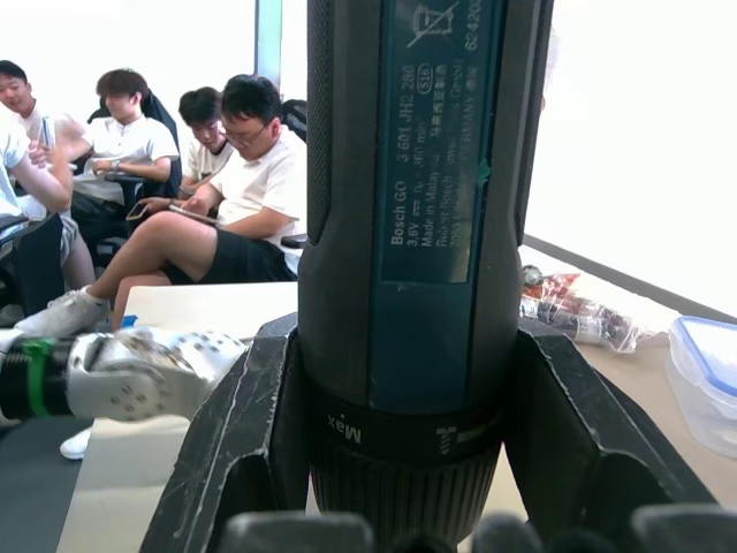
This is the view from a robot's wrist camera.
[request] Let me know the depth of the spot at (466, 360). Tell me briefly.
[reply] 68 mm from the camera.
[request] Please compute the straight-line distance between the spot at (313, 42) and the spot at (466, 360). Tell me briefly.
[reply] About 51 mm, straight-line.
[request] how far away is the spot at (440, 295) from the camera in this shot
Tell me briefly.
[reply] Approximately 64 mm.
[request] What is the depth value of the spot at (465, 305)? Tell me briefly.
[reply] About 65 mm.
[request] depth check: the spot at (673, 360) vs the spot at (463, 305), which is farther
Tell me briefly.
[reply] It's the spot at (673, 360).
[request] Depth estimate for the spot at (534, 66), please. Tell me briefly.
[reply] The spot at (534, 66) sits about 61 mm away.
